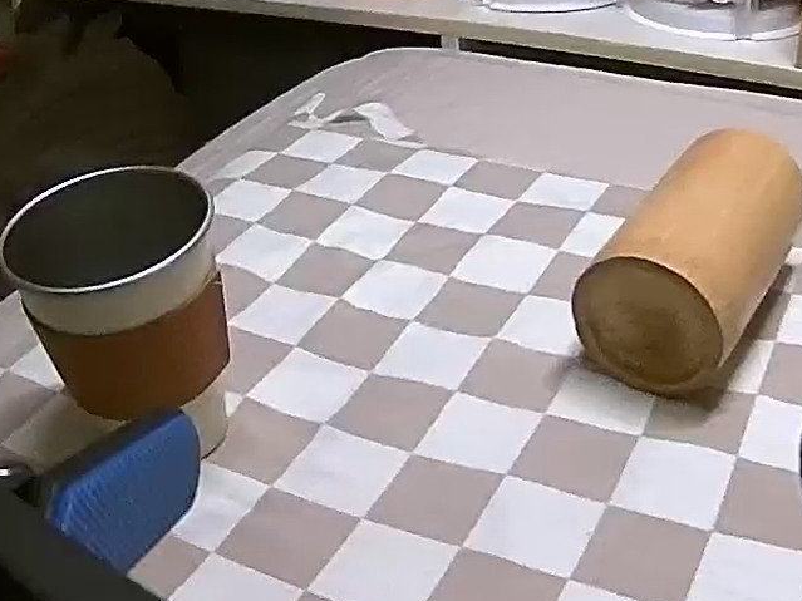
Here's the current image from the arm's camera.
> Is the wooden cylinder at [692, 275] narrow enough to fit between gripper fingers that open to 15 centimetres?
Yes.
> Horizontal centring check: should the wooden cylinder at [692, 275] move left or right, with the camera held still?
Left.
